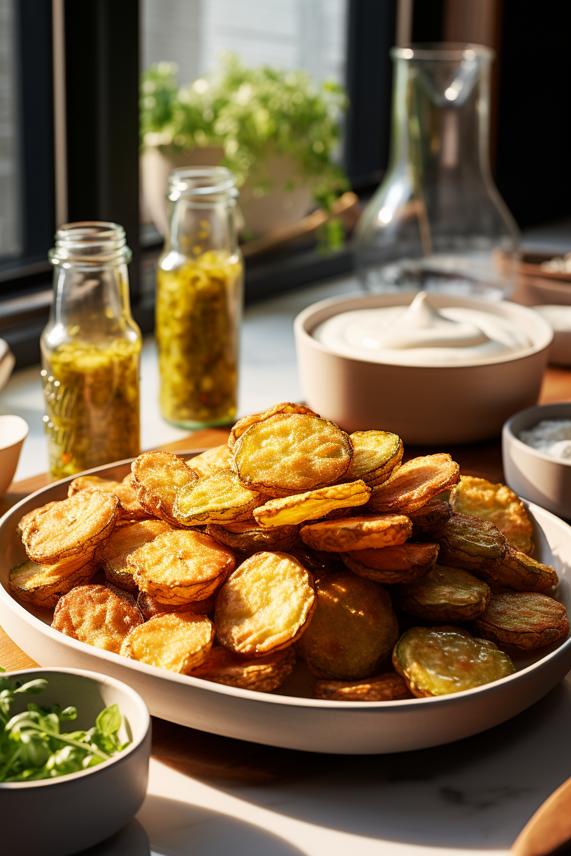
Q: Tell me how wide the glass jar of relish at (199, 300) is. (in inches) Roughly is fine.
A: 2 in
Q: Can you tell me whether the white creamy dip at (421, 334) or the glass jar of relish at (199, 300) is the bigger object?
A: the glass jar of relish
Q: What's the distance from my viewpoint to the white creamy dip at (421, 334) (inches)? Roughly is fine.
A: 32 in
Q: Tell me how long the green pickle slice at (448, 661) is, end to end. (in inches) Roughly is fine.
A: 2 in
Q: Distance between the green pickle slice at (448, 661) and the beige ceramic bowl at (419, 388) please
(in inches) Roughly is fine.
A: 10 in
